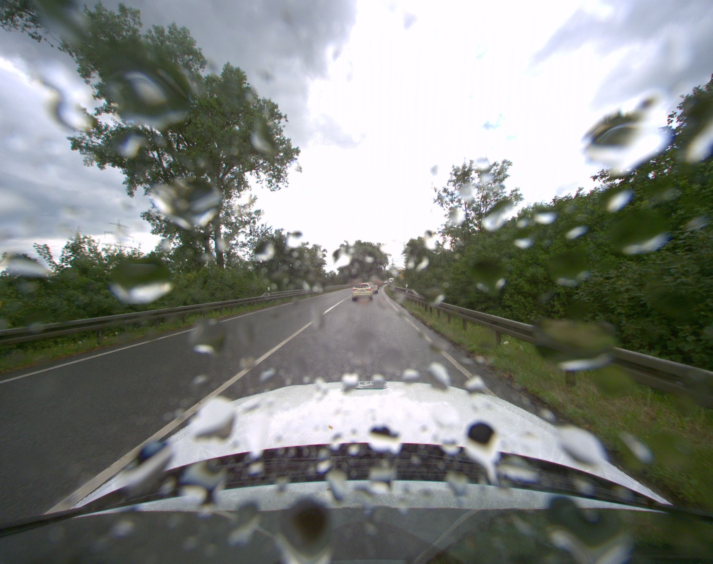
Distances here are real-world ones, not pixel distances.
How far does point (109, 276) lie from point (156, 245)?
26.7 metres

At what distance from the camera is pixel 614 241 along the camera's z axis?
20.4 ft

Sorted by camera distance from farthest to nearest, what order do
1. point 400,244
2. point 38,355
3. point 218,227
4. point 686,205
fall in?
point 400,244
point 218,227
point 38,355
point 686,205

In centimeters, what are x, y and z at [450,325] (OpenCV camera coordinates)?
(268, 133, 800)

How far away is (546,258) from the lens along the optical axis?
729cm

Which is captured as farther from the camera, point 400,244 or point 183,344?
point 400,244

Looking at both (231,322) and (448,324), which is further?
(231,322)

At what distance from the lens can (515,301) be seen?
8.16 metres

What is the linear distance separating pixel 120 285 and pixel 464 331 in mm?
11845

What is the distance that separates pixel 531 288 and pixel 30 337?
11.6 metres

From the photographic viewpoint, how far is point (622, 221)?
6263 mm

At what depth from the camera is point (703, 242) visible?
13.5 feet

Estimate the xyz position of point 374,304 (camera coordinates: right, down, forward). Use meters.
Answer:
(0.88, 1.63, 18.29)

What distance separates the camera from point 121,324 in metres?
7.59

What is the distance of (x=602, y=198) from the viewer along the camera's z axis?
8.95 m

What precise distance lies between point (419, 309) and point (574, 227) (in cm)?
670

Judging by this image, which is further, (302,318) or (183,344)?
(302,318)

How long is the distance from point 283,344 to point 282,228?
130ft

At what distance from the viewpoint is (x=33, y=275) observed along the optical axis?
7.94 meters

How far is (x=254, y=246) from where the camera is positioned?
3542 cm

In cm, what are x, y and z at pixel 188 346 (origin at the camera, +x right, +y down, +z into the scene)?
(-436, 163, 673)

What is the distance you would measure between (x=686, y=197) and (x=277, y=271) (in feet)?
103

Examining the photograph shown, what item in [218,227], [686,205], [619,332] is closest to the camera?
[619,332]
